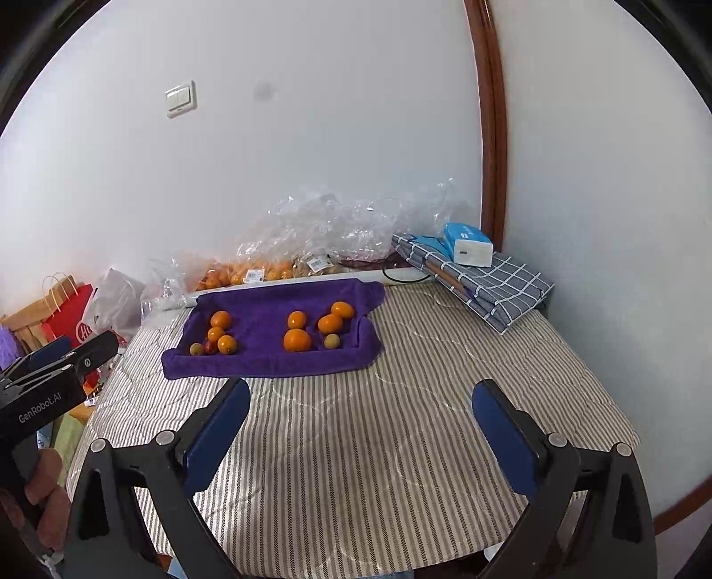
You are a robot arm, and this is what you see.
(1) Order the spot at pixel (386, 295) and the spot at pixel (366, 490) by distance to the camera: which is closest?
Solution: Between the spot at pixel (386, 295) and the spot at pixel (366, 490), the one closer to the camera is the spot at pixel (366, 490).
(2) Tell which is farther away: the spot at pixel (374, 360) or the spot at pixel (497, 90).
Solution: Between the spot at pixel (374, 360) and the spot at pixel (497, 90), the one lying at greater depth is the spot at pixel (497, 90).
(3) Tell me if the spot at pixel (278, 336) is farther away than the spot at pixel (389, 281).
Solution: no
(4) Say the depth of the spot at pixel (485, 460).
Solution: The spot at pixel (485, 460) sits 9.9 inches from the camera.
